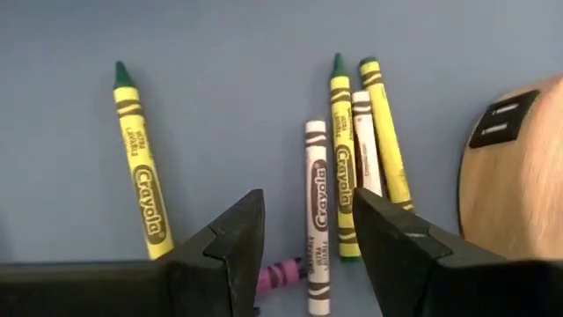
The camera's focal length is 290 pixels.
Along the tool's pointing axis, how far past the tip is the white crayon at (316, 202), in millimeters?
8 mm
